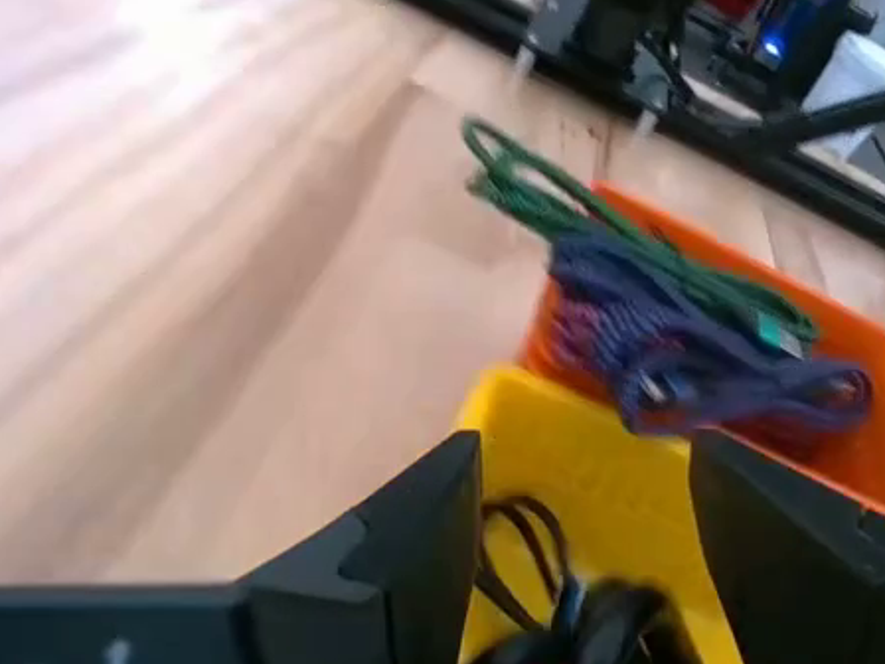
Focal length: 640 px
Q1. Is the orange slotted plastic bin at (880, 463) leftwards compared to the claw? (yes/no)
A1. no

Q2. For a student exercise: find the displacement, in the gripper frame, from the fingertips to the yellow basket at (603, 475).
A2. right: 0.9 cm, down: 3.8 cm, forward: 6.0 cm

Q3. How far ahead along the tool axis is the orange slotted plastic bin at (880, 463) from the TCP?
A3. 11.5 cm

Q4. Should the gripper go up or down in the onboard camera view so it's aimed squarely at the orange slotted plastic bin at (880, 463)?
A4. down

